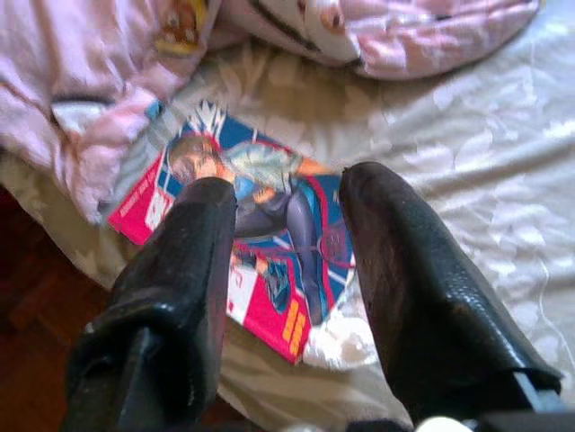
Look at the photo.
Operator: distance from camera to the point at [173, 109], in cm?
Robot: 37.0 centimetres
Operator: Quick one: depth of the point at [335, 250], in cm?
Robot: 29.9 centimetres
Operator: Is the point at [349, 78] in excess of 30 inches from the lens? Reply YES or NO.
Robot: NO
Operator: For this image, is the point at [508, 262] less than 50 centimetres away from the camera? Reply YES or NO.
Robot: YES
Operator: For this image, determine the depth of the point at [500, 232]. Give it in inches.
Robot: 12.3 inches
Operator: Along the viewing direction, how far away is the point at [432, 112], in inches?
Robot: 13.8 inches
